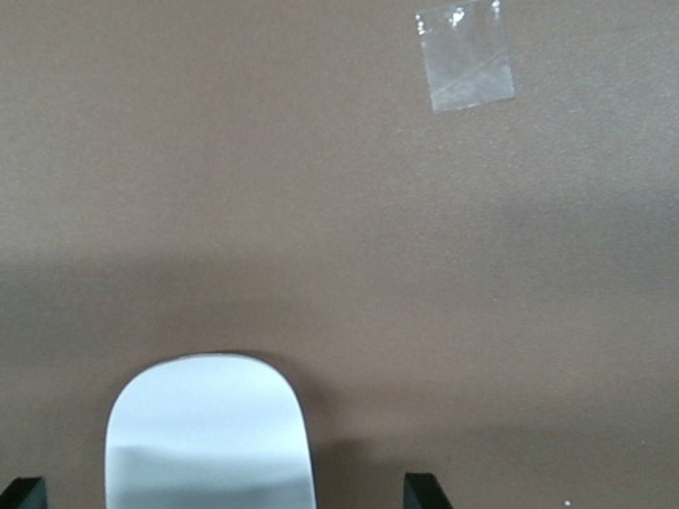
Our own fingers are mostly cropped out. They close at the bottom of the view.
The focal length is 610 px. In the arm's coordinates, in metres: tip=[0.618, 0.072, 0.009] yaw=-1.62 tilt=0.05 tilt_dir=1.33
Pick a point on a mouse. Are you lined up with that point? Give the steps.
Mouse: pixel (214, 494)
Spot straight below the gripper: (231, 476)
Gap right in the image ≈ -0.006 m
Gap up in the image ≈ -0.005 m
Image right, in the arm's axes = (cos(yaw), sin(yaw)) = (cos(-1.62), sin(-1.62)) = (-0.049, -0.999)
Image up, in the arm's axes = (-sin(yaw), cos(yaw)) = (0.999, -0.049)
Move = gap right × image right + gap up × image up = -0.006 × (-0.049, -0.999) + (-0.005) × (0.999, -0.049) = (-0.005, 0.006) m
Goal = tip + move = (0.618, 0.072) + (-0.005, 0.006) = (0.613, 0.078) m
Length of the move = √((-0.005)² + 0.006²) = 0.008 m
Lined up (within 0.02 m)? 0.008 < 0.02, so yes
